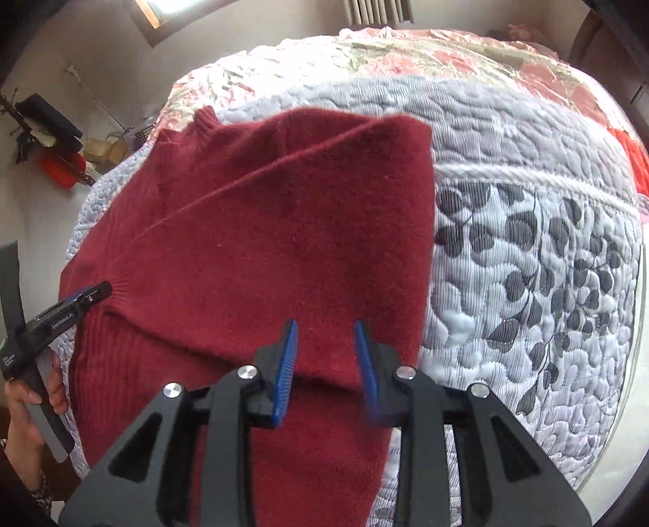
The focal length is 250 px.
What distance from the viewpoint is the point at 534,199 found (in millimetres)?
124

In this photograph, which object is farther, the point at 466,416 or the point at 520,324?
the point at 520,324

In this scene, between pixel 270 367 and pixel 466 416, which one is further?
pixel 270 367

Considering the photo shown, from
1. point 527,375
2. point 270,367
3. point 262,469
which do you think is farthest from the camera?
point 262,469

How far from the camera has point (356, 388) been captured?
0.467 ft

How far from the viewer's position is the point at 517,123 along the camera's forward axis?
134 millimetres

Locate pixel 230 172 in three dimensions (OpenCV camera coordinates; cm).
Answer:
(-8.9, -8.7, 20.7)

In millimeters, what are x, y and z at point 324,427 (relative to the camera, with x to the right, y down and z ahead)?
(-1, 112, 148)

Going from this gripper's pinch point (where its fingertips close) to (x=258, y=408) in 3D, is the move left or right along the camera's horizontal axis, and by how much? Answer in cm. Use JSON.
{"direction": "left", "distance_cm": 2.2}

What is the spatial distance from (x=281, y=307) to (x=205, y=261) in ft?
0.291

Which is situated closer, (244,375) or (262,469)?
(244,375)

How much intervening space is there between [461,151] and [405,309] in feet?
0.400

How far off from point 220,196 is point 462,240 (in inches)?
7.83

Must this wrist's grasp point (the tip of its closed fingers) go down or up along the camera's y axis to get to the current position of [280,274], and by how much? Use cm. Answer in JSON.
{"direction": "up", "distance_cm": 3.1}

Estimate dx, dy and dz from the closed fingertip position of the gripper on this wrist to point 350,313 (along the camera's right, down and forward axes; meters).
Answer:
(0.014, -0.008, 0.021)

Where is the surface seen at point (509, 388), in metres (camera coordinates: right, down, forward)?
(0.128, 0.086, 0.123)

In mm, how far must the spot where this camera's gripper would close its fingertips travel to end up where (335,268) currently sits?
46

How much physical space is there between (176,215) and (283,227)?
0.140m

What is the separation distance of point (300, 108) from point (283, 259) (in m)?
0.121

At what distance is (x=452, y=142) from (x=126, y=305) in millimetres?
379

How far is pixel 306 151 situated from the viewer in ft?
0.558

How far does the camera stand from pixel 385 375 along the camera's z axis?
80mm

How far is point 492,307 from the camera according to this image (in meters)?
0.133

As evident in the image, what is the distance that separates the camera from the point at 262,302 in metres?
0.184

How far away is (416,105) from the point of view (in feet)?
0.540

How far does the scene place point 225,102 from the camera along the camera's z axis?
0.700 metres

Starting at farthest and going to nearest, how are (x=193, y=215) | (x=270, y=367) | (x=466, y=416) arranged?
(x=193, y=215), (x=270, y=367), (x=466, y=416)
